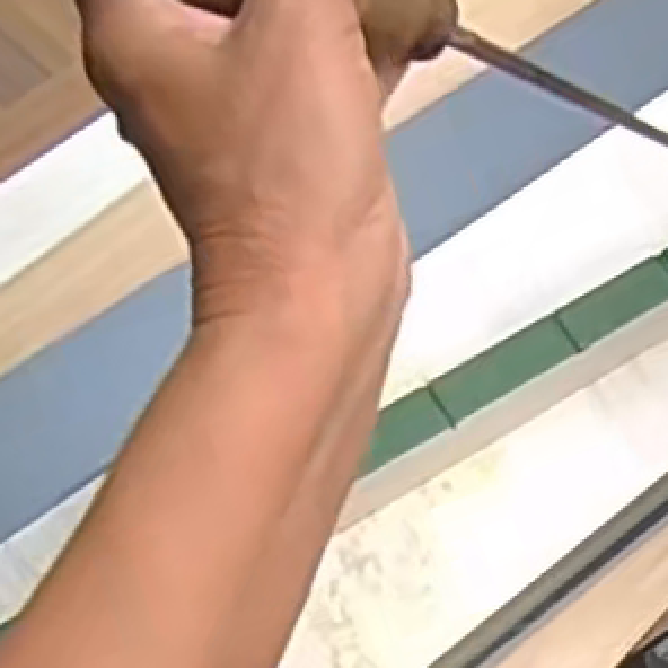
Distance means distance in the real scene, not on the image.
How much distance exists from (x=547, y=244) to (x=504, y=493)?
0.10 m

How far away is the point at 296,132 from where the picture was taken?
0.988ft

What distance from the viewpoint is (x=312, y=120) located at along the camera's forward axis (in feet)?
0.99

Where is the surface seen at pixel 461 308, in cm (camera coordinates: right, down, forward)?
(4.6, -0.9, 52.3)

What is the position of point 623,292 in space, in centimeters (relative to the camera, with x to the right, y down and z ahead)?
(9.6, -1.4, 47.5)

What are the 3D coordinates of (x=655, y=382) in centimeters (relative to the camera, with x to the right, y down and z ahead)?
(11.2, 1.7, 49.8)

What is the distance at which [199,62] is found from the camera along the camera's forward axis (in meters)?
0.31

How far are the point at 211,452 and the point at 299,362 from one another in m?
0.03

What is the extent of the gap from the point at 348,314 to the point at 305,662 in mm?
174

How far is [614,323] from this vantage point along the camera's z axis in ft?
1.54

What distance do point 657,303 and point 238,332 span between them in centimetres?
22.0

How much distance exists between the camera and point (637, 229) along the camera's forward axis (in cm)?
52.0

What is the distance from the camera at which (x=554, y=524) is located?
463mm

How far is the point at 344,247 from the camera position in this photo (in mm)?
301

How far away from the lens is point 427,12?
35.7 centimetres

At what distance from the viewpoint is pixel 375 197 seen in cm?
30.7

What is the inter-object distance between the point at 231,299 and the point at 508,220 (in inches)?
10.09
